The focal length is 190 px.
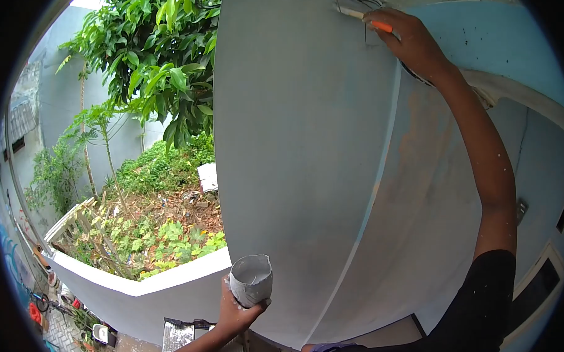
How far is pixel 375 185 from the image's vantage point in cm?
48.7

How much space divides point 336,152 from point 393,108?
19.1 cm

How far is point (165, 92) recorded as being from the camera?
1038 millimetres

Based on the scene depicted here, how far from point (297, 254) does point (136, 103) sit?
10.230ft

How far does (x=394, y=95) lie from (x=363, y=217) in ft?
1.21

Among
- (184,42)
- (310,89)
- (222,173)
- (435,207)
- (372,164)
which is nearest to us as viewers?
(310,89)

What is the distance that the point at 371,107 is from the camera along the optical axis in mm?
390

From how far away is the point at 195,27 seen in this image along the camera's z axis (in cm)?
109.6

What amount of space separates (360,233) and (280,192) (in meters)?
0.31

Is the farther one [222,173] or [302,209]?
[302,209]

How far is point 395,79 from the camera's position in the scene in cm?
35.4

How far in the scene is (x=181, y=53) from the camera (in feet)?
4.03

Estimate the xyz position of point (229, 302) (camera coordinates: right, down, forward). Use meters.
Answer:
(-0.109, 0.256, 0.315)

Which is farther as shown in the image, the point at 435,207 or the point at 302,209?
the point at 435,207

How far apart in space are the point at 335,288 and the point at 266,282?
23.84 inches

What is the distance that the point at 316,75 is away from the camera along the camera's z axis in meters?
0.35

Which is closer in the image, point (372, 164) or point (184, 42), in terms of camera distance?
point (372, 164)

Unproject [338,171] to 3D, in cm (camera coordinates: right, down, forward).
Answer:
(14.0, -1.1, 46.0)

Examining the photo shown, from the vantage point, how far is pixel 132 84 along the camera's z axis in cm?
87.7

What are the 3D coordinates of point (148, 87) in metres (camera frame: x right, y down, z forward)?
(-0.804, -0.533, 0.843)

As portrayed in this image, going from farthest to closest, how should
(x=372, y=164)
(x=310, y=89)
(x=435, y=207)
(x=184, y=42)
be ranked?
1. (x=184, y=42)
2. (x=435, y=207)
3. (x=372, y=164)
4. (x=310, y=89)

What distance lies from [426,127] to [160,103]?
4.597ft

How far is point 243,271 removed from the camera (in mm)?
366
